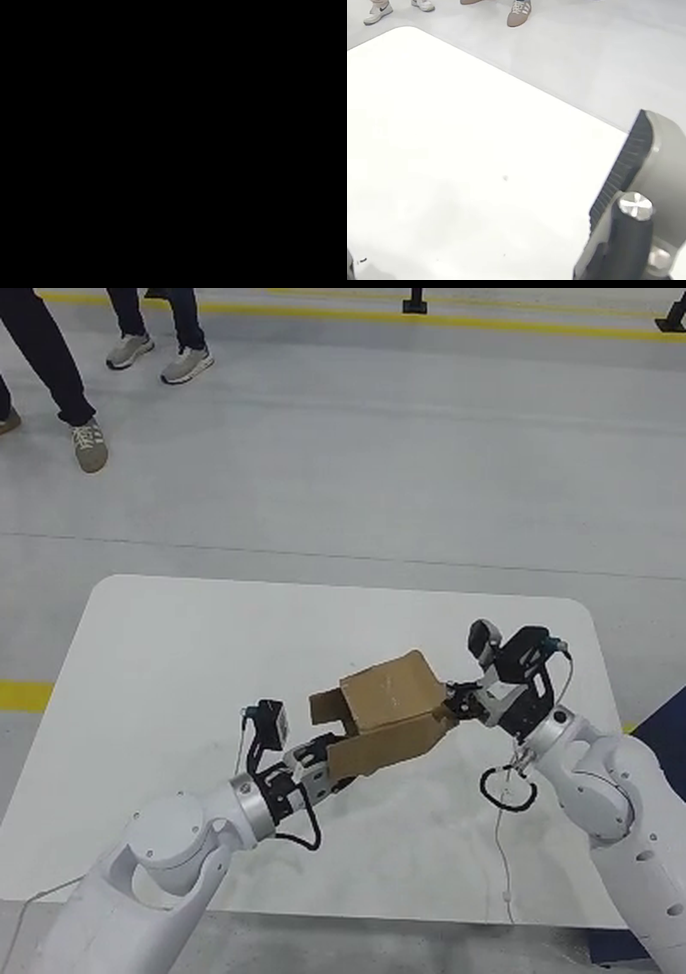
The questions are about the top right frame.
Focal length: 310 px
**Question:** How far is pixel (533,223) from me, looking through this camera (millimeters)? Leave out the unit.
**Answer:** 397

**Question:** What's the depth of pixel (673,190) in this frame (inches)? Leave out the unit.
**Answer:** 3.4

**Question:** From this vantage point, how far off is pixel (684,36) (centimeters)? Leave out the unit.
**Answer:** 195.5

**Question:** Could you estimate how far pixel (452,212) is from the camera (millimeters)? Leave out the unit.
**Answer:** 398

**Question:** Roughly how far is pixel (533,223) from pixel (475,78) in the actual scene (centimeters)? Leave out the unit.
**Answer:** 31.4

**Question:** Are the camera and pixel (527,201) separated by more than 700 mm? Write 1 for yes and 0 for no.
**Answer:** 0

